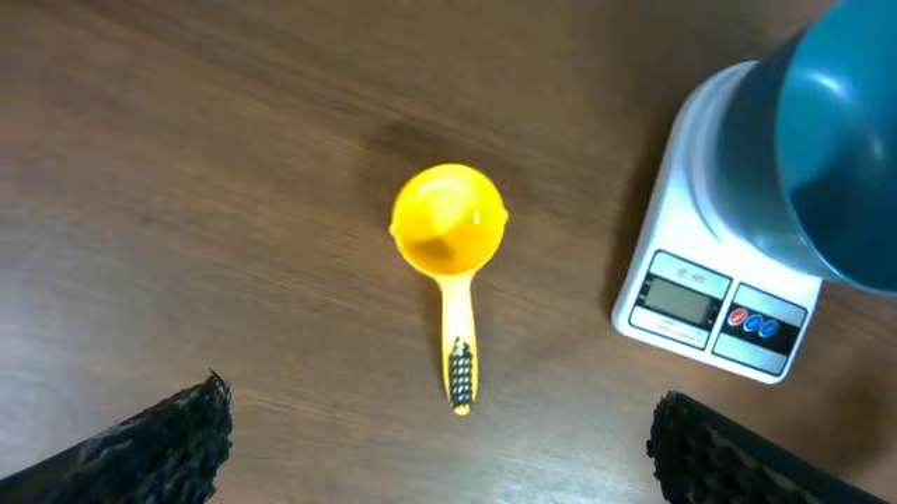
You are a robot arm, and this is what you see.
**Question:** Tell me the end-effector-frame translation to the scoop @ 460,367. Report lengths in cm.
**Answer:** Right by 1cm, then down by 12cm, then forward by 15cm.

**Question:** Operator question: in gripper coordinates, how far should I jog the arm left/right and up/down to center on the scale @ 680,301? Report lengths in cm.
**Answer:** Right by 16cm, then down by 10cm.

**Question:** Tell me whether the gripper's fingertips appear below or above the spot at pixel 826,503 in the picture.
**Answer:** Above.

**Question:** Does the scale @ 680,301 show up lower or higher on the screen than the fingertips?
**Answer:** Higher.

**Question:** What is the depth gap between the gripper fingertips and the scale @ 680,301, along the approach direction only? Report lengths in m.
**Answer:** Roughly 0.20m.

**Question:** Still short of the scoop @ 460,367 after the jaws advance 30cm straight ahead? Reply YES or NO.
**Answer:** NO.

